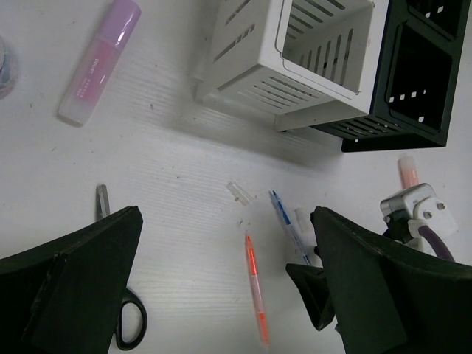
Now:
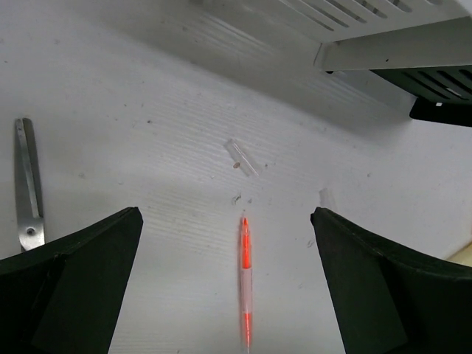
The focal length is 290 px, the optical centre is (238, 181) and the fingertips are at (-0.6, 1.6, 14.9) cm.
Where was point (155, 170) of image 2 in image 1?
[183, 209]
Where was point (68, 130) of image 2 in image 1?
[128, 189]
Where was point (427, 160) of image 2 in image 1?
[361, 178]
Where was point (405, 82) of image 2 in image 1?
[332, 131]
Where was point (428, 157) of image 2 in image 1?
[361, 176]
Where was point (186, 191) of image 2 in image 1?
[205, 221]
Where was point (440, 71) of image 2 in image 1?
[346, 122]
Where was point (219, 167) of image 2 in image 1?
[225, 202]
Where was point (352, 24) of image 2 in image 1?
[291, 105]
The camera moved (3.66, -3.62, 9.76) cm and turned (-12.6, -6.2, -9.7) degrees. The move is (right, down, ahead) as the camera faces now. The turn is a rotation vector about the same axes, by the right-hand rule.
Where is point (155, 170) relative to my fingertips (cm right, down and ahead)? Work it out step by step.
Match in image 1: (183, 209)
Lens distortion: small
Without the rotation = (183, 209) rotated by (12.6, 6.2, 9.7) degrees = (216, 138)
Disparity in x = 216 − 155 = 61 px
Pixels from centre = 216 − 238 = -22 px
Depth = (focal length × move right − pixels from centre × move ahead) / disparity = (290 × 3.66 − (-22) × 9.76) / 61 = (1061.4 − (-214.72)) / 61 = 1276.12 / 61 = 20.9 cm
Right of the camera = (x − centre x) × depth / focal length = (155 − 238) × 20.9 / 290 = -6.0 cm
Down from the camera = (y − centre y) × depth / focal length = (170 − 181) × 20.9 / 290 = -0.8 cm
From the fingertips = (right, down, depth) − fingertips = (-6.0, -0.8, 20.9) − (-0.6, 1.6, 14.9) = (-5.4, -2.4, 6.0) cm
Is that point where the fingertips would close? no
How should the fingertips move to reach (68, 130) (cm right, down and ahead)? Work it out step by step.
Match in image 1: (128, 189)
Lens distortion: small
Without the rotation = (128, 189) rotated by (12.6, 6.2, 9.7) degrees = (166, 110)
Disparity in x = 166 − 68 = 98 px
Pixels from centre = 166 − 238 = -72 px
Depth = (focal length × move right − pixels from centre × move ahead) / disparity = (290 × 3.66 − (-72) × 9.76) / 98 = (1061.4 − (-702.72)) / 98 = 1764.12 / 98 = 18.0 cm
Right of the camera ≈ -10.7 cm
Down from the camera ≈ -3.2 cm
From the fingertips = (right, down, depth) − fingertips = (-10.7, -3.2, 18.0) − (-0.6, 1.6, 14.9) = (-10.1, -4.8, 3.1) cm
Is that point where the fingertips would close? no
